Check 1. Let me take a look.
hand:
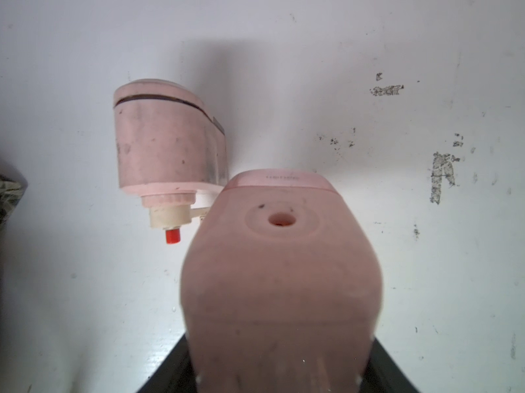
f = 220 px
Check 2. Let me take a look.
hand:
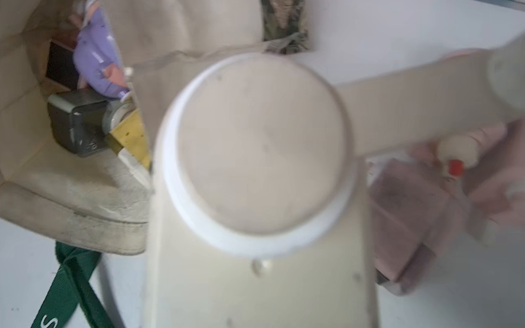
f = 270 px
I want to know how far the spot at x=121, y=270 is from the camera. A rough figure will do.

Somewhere near 294 mm.

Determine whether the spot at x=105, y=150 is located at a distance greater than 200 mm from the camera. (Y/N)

Y.

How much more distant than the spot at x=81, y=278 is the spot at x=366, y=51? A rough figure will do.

By about 64 mm.

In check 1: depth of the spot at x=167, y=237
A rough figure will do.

Around 159 mm.

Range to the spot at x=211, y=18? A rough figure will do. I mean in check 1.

The depth is 224 mm.

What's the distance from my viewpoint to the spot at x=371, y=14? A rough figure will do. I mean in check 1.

Maybe 209 mm.

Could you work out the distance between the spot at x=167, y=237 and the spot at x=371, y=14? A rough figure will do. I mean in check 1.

Approximately 265 mm.

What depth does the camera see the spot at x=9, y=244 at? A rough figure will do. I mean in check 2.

Roughly 334 mm from the viewpoint.

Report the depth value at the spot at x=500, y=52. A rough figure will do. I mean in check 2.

Depth: 75 mm.

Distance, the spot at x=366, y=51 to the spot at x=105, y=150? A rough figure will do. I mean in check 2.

It comes to 341 mm.

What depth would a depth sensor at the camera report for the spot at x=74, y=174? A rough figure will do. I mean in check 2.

Estimated at 294 mm.

